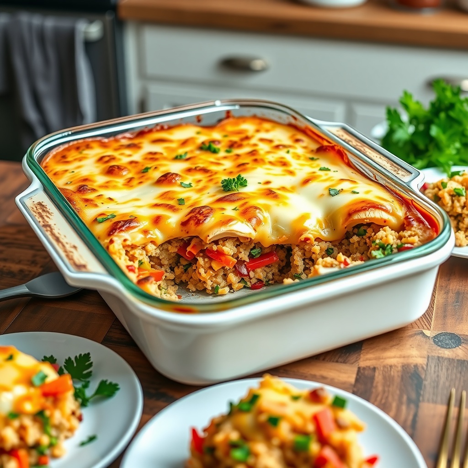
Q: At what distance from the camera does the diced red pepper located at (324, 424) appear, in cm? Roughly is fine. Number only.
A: 54
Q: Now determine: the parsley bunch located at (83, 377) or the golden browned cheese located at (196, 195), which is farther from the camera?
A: golden browned cheese
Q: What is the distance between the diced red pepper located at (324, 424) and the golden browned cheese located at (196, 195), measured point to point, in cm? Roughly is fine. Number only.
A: 27
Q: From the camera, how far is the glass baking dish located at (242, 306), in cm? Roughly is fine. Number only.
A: 61
